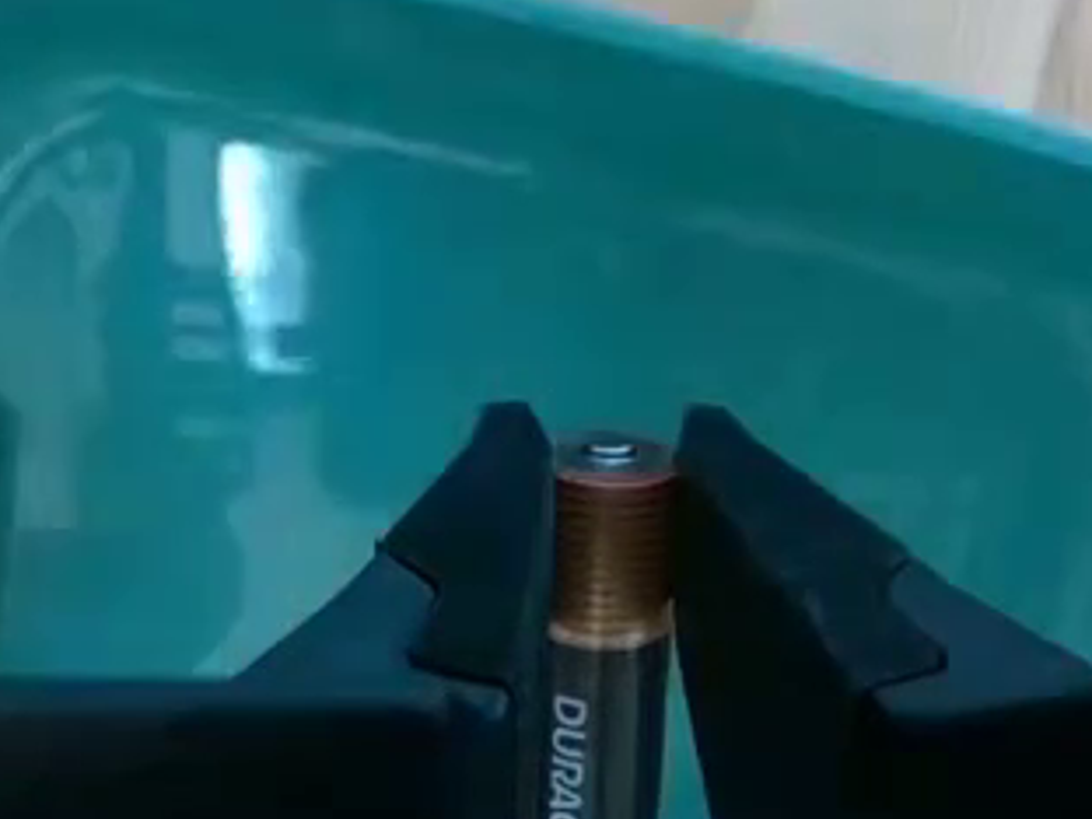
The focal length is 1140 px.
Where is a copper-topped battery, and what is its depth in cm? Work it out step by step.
Pixel: (614, 470)
Endpoints: (610, 646), (615, 436)
Apparent size = sqrt((615 - 610)^2 + (646 - 436)^2) = 210 px
Actual size: about 1.7 cm
Distance = focal length * actual size / apparent size = 1140 * 1.7 / 210 = 9.2 cm
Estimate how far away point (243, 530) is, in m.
0.15
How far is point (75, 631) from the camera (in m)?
0.15
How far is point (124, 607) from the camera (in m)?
0.15
